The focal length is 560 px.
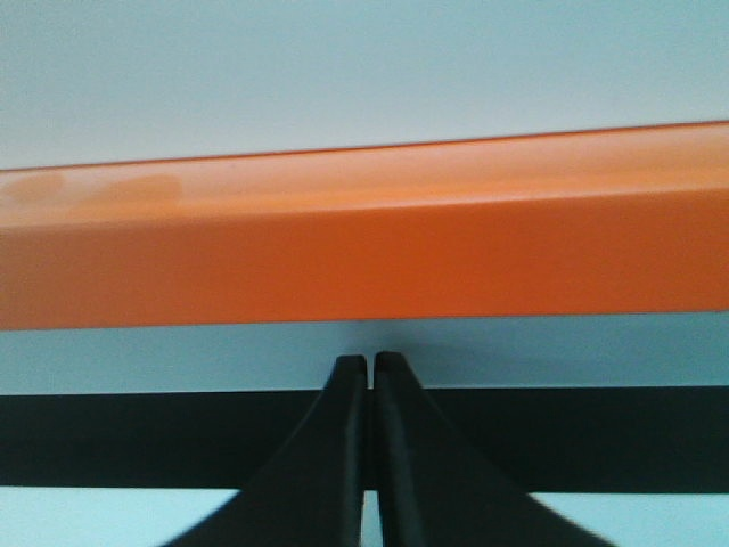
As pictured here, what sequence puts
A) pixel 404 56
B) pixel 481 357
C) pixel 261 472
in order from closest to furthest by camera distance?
1. pixel 261 472
2. pixel 404 56
3. pixel 481 357

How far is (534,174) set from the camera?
91 millimetres

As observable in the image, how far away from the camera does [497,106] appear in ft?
0.324

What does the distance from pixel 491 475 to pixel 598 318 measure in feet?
0.207

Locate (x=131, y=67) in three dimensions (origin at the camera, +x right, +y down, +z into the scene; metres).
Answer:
(-0.042, -0.034, 0.104)

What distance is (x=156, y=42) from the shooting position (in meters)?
0.101

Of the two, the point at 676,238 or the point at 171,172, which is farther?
the point at 171,172

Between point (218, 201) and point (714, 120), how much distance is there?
8.7cm

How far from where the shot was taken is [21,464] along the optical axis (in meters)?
0.159

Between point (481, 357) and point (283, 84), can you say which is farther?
point (481, 357)

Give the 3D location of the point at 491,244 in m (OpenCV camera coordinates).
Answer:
(0.021, -0.001, 0.091)

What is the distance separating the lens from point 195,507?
15.4 centimetres

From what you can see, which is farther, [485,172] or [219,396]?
[219,396]

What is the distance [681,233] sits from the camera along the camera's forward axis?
8.5 centimetres

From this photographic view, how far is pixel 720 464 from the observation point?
13.2 centimetres

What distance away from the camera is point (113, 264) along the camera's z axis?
3.92 inches

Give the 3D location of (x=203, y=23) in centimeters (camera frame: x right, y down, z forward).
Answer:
(-2.8, -4.0, 9.9)

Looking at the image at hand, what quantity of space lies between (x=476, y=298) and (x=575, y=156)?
0.029 meters

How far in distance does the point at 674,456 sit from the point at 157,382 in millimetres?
128

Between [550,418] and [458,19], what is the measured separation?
0.304 ft

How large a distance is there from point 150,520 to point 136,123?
11.0 cm

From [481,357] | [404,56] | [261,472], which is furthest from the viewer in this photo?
[481,357]

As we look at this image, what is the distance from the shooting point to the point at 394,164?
100 millimetres
